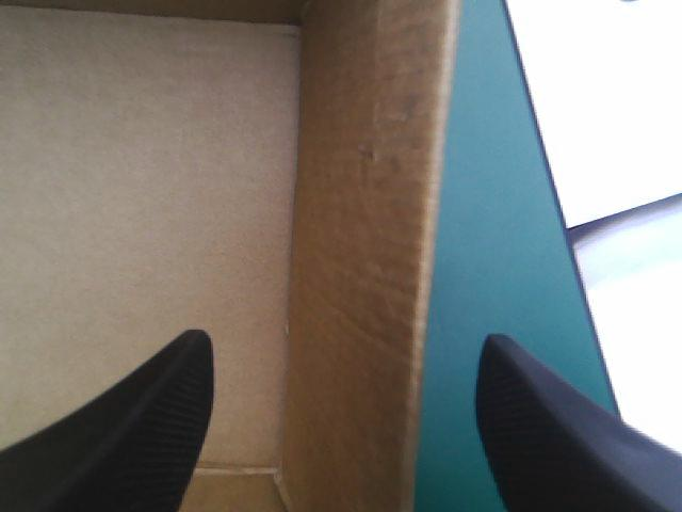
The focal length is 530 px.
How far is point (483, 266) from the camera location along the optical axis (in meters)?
0.211

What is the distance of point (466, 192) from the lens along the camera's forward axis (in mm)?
209

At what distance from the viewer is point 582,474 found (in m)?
0.075

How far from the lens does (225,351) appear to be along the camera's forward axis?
0.218 metres

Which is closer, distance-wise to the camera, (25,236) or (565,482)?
(565,482)

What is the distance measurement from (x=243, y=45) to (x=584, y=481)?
18.2cm

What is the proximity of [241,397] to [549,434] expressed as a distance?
15.7 centimetres

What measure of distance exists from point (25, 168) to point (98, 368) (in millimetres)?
84

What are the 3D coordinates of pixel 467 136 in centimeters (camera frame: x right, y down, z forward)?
(5.0, -3.7, 20.7)

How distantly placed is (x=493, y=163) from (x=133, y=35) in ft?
0.483

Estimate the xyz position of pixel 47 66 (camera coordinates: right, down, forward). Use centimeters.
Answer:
(-11.1, -6.2, 20.2)

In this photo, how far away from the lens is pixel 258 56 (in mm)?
204

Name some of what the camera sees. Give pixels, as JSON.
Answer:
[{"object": "brown box", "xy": [362, 214]}]

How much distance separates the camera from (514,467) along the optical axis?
101 millimetres

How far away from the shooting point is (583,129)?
0.714 feet

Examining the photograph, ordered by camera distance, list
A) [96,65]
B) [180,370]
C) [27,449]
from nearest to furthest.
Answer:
[27,449], [180,370], [96,65]

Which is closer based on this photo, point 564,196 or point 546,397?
point 546,397

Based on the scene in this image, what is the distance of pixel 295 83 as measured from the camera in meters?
0.205
